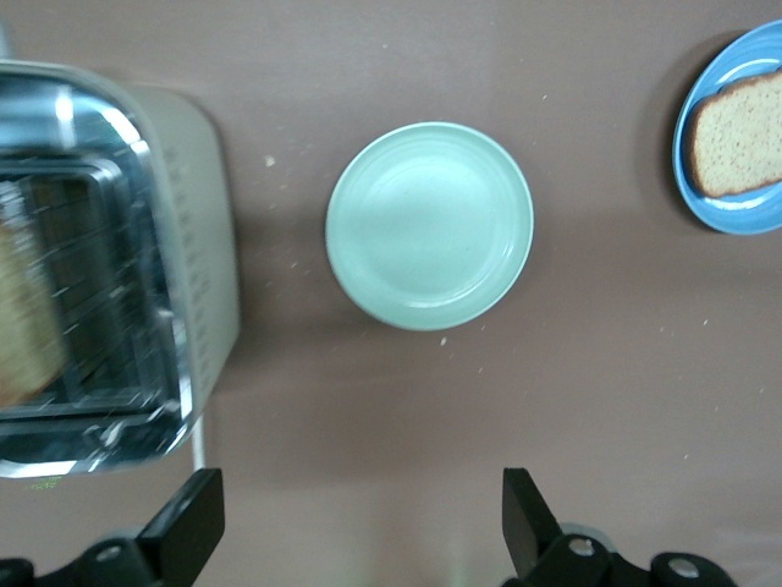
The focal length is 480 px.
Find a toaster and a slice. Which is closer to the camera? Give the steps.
Toaster: pixel (120, 299), depth ≈ 27.7 cm
Slice: pixel (734, 147), depth ≈ 46.1 cm
Depths: 27.7 < 46.1
Closer to the camera: toaster
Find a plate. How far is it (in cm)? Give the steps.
Position in the image: (430, 220)
Endpoints: (430, 122), (430, 329)
Size in pixels = 329 − 122 = 207 px
True size ≈ 19.8 cm
Distance = focal length × true size / size in pixels = 480 × 19.8 / 207 = 45.9 cm
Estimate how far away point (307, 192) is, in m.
0.45
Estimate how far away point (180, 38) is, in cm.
39.2
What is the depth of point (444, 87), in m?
0.43
